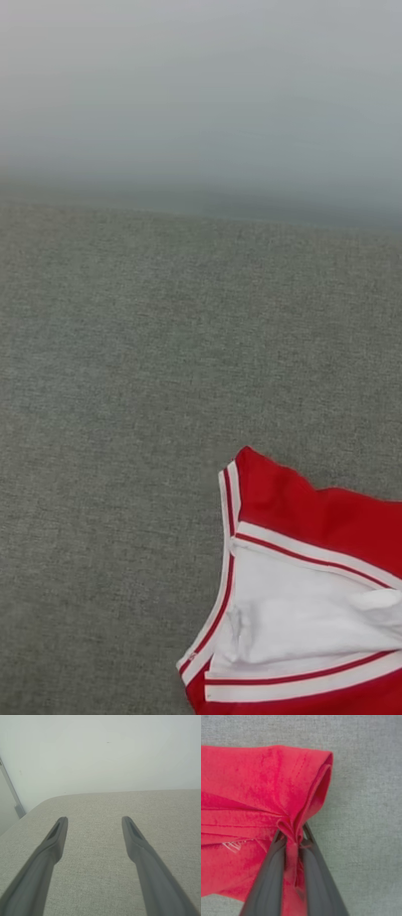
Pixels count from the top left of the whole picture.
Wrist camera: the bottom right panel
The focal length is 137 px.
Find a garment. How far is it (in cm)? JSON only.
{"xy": [212, 813], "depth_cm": 11.5}
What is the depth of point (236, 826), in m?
0.115
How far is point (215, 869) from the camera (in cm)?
11.9
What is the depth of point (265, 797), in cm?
10.8
